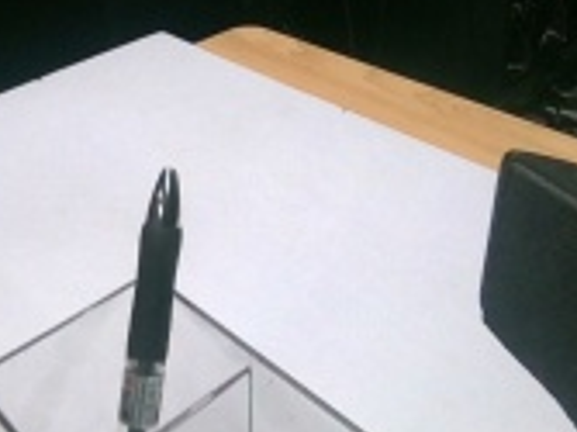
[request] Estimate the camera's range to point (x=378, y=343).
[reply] ~13.9 inches
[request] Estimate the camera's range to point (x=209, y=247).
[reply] ~15.8 inches
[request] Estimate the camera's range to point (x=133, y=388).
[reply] ~8.5 inches
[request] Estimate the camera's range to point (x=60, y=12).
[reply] ~43.0 inches
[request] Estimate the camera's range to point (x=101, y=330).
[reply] ~8.6 inches
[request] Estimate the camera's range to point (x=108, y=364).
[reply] ~8.9 inches
